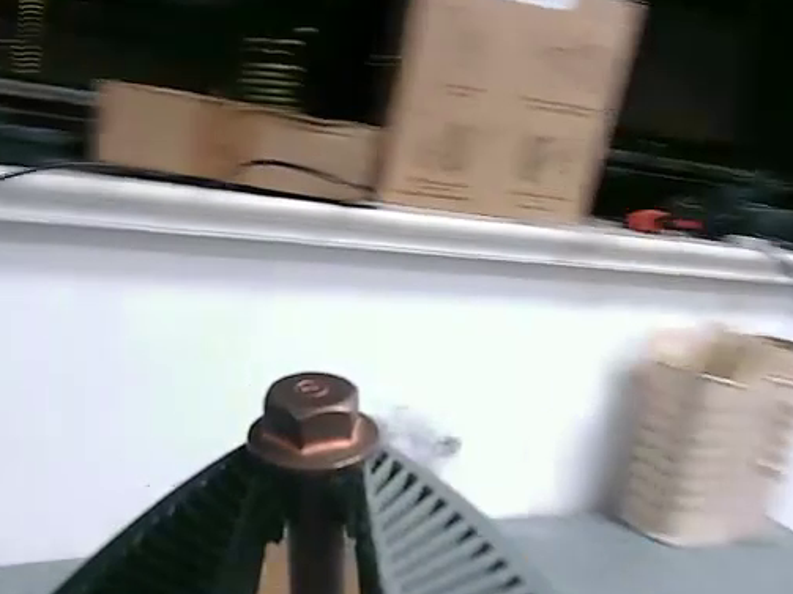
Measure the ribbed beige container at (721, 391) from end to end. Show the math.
Real size ≈ 18.7 cm
Endpoints: (696, 545), (731, 333)
Size in the image = √((731 − 696)² + (545 − 333)²) = 215 px
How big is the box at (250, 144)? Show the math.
Real size ≈ 19.1 cm
Endpoints: (97, 120), (375, 165)
Size in the image = √((375 − 97)² + (165 − 120)²) = 282 px
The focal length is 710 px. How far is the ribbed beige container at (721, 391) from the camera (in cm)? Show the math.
Distance from the camera = focal length × real size ÷ size in the image = 710 × 18.7 ÷ 215 = 61.8 cm
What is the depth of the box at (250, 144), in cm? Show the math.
Distance from the camera = focal length × real size ÷ size in the image = 710 × 19.1 ÷ 282 = 48.1 cm
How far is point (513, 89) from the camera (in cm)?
49.9
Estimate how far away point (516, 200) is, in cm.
52.2
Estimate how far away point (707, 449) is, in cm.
59.2
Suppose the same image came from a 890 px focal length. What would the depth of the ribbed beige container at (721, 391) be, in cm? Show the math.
Distance from the camera = focal length × real size ÷ size in the image = 890 × 18.7 ÷ 215 = 77.4 cm
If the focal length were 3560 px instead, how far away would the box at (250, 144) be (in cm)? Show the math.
Distance from the camera = focal length × real size ÷ size in the image = 3560 × 19.1 ÷ 282 = 241.1 cm
